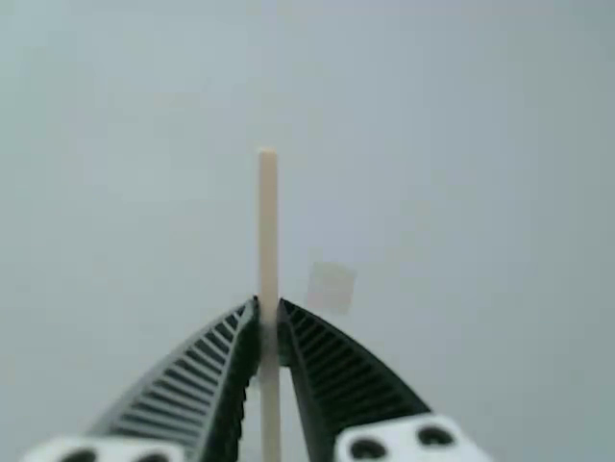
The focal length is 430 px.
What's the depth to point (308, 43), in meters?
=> 0.506 m
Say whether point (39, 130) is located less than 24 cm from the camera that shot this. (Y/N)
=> N
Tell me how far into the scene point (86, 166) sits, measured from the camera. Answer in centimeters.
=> 46.6 cm
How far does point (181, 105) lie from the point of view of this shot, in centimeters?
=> 48.0 cm
